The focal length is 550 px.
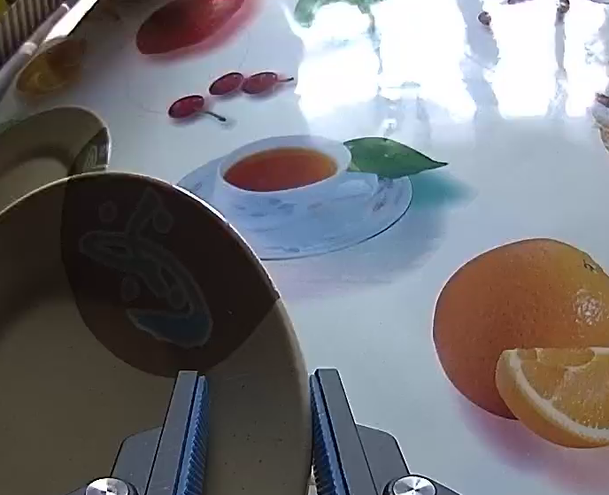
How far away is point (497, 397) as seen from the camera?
15.3cm

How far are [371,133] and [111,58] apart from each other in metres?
0.213

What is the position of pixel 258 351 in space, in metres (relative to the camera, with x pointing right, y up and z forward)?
(-0.010, -0.023, 0.120)

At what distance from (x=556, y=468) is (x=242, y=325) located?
0.326 ft

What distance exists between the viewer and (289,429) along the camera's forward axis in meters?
0.110

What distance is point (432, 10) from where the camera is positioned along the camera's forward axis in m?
0.272

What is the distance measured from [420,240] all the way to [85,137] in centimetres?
17.9

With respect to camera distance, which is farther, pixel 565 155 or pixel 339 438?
pixel 565 155

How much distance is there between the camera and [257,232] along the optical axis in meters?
0.217

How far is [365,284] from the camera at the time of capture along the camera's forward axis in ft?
0.622

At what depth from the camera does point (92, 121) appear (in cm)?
26.5

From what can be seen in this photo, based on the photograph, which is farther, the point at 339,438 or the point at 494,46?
the point at 494,46

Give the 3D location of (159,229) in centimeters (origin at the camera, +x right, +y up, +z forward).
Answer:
(-3.8, 0.5, 14.0)

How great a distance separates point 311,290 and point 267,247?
0.092ft

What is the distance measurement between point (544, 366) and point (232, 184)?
0.487 ft

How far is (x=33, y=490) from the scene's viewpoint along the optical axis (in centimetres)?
13.1

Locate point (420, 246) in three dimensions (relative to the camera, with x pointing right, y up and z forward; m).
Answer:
(0.042, 0.000, 0.192)

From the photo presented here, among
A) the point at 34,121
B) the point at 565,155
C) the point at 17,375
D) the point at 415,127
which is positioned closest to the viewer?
the point at 17,375

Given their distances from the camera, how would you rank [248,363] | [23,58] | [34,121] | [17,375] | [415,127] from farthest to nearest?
[23,58] > [34,121] > [415,127] > [17,375] > [248,363]

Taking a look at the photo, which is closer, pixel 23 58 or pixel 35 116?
pixel 35 116

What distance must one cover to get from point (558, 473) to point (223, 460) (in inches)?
3.74

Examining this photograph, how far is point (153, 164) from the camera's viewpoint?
261 mm

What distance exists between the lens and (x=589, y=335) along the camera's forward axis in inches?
6.11
